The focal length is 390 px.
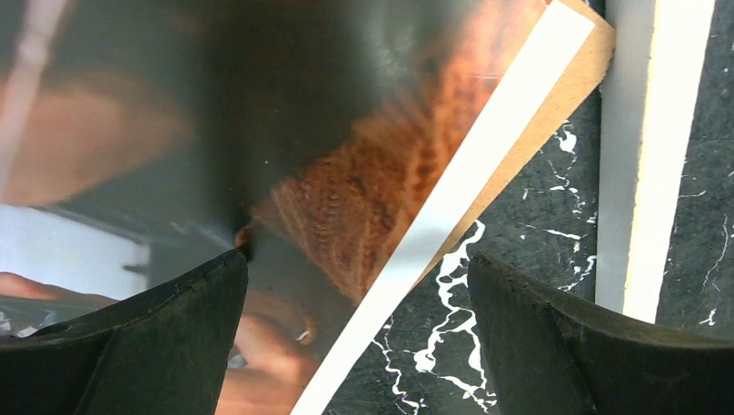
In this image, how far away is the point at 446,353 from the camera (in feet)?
0.68

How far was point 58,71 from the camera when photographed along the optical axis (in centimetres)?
10.5

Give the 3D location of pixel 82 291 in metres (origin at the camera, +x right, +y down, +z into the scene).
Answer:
(-0.111, 0.033, 0.150)

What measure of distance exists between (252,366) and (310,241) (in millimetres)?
83

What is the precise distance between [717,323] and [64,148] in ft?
1.05

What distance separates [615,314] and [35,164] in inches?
6.51

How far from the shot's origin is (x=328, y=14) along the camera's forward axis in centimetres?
10.6

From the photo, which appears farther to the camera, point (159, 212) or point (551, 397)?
point (159, 212)

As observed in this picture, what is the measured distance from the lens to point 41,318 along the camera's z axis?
155 millimetres

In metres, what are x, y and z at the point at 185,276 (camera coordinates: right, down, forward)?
(-0.051, 0.020, 0.110)

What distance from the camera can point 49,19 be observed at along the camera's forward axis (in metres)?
0.10

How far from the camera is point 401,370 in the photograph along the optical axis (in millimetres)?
211

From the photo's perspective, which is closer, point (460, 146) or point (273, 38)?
point (273, 38)

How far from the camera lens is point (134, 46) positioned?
0.343 feet

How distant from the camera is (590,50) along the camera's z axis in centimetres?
11.8

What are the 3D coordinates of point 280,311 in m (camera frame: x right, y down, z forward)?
(-0.038, 0.045, 0.169)

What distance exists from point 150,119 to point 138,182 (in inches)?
0.93

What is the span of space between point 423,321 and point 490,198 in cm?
7.5

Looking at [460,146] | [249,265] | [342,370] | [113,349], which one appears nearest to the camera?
[113,349]

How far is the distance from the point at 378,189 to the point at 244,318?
8.4 cm

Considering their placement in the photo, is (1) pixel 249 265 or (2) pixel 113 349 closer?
(2) pixel 113 349

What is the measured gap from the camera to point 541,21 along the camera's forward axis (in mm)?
112

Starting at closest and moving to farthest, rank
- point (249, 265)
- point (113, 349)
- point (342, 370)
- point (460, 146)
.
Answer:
point (113, 349) < point (460, 146) < point (249, 265) < point (342, 370)
